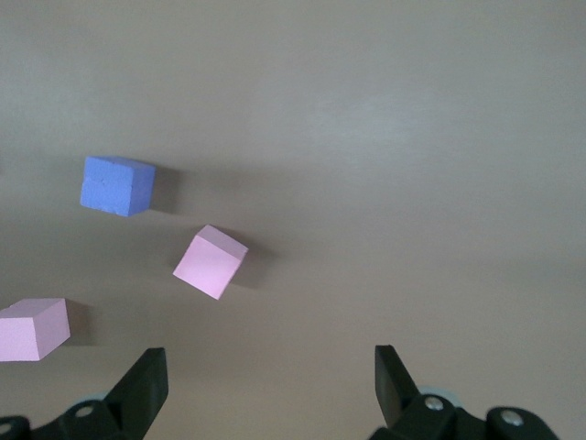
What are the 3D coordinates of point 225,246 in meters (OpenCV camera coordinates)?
(-0.084, 0.030, 0.428)

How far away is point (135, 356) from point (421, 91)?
1.746 ft

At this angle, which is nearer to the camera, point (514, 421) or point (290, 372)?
point (514, 421)

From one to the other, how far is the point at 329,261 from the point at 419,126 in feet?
0.674

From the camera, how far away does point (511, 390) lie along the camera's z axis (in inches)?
20.15

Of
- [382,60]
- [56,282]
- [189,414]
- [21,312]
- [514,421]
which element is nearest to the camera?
[514,421]

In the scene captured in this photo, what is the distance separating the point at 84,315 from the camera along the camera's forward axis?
503 millimetres

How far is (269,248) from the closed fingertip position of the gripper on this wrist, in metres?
0.312

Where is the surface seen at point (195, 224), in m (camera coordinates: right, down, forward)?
(-0.132, 0.004, 0.470)

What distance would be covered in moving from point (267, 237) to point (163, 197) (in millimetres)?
147

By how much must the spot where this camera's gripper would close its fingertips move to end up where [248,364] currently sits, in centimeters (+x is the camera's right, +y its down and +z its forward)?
(-5.7, 14.8, 34.9)

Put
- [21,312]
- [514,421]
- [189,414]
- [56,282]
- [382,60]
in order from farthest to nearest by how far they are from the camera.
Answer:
[189,414], [56,282], [21,312], [382,60], [514,421]

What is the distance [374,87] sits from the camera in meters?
0.426

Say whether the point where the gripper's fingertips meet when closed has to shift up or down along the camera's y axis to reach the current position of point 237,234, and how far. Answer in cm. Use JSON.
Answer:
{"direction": "up", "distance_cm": 4.3}

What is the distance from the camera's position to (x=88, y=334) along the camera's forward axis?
509 millimetres

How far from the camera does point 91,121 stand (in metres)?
0.443

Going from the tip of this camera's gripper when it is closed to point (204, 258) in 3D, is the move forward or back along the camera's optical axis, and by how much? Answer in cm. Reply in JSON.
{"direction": "forward", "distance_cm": 25.1}

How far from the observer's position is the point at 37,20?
41.8cm

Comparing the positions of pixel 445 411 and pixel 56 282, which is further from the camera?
pixel 56 282

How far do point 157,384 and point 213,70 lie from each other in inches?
15.00

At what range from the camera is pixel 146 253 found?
0.481 m

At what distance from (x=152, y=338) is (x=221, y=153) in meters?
0.285

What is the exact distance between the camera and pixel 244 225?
0.469 meters

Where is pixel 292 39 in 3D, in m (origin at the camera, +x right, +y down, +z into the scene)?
(-0.003, -0.214, 0.416)

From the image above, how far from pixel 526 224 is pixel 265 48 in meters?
0.397

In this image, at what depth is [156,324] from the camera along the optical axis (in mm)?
503

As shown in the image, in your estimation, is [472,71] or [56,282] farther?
[56,282]
